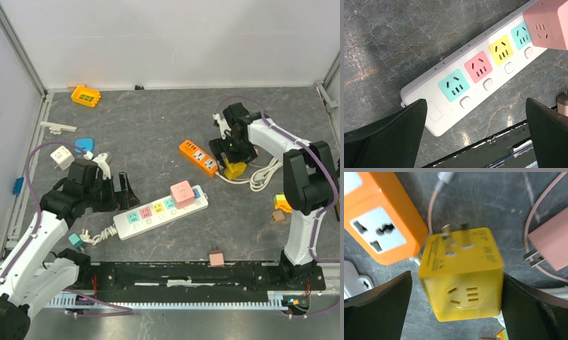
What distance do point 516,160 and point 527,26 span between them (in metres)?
0.275

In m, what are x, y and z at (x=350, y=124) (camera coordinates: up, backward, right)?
(-0.049, -0.226, -0.127)

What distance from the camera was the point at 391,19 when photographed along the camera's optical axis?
208mm

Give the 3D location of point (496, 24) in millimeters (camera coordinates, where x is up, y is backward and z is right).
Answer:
(88, -245, 59)

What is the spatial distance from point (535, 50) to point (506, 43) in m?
0.060

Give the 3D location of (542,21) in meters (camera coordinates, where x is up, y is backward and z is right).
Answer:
(0.081, -0.208, 0.112)

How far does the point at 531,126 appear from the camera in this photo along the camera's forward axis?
4.97 inches

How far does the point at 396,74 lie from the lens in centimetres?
22.8

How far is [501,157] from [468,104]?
173mm

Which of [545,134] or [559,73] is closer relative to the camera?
[545,134]

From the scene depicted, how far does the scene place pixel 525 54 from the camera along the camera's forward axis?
0.252 metres

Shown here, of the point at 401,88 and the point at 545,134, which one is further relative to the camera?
the point at 401,88

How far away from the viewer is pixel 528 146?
359mm

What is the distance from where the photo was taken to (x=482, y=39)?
0.223m

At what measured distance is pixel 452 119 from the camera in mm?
239

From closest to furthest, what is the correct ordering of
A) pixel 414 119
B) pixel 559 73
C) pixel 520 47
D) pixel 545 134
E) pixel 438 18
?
pixel 545 134 < pixel 414 119 < pixel 438 18 < pixel 520 47 < pixel 559 73

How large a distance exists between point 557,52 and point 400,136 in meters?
0.333

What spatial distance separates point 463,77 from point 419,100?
0.324ft

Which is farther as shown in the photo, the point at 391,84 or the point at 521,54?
the point at 521,54

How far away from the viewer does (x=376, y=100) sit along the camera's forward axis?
0.229 m

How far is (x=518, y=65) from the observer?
0.255 metres

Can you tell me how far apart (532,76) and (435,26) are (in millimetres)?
202

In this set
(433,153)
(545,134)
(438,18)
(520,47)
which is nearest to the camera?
(545,134)
